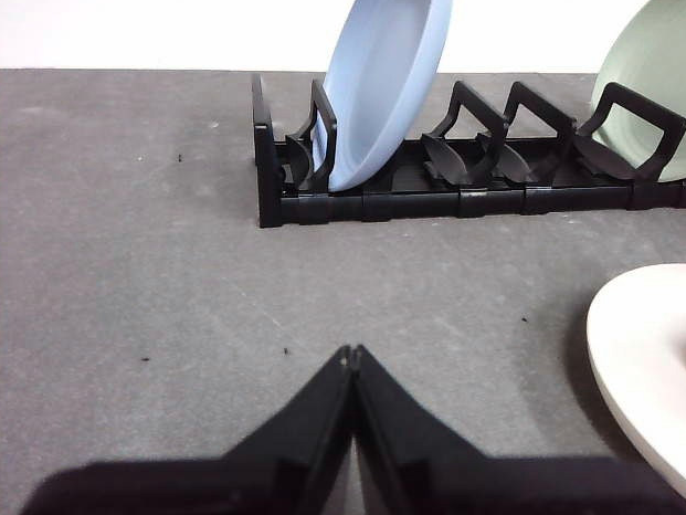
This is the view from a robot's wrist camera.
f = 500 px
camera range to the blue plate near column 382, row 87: 398 millimeters
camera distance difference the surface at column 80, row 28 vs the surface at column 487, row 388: 365 millimeters
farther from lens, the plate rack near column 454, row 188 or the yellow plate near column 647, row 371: The plate rack
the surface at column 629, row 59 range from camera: 491 millimeters
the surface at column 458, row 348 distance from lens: 286 millimeters
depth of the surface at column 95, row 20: 627 millimeters
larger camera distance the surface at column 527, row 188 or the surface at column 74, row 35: The surface at column 74, row 35
